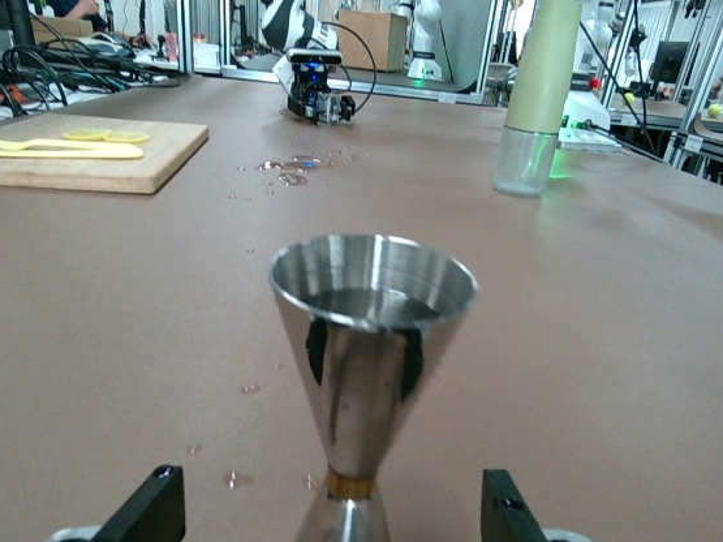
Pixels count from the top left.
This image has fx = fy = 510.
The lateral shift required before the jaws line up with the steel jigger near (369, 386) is 1.1 cm to the right.
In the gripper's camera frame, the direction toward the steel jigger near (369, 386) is up.
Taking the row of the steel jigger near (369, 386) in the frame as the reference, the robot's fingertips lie below it.
